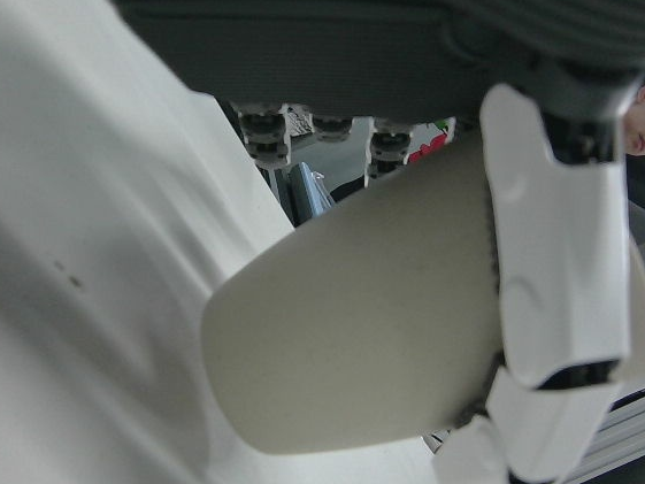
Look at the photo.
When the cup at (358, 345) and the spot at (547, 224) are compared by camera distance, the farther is the cup at (358, 345).
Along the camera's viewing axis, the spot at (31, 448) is 9.9 centimeters out.
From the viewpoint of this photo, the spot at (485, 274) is 10.2 centimeters away.
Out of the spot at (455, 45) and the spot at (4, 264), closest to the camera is the spot at (455, 45).
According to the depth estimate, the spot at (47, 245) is 13.3 centimeters from the camera.
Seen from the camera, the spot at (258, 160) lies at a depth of 16.3 centimeters.
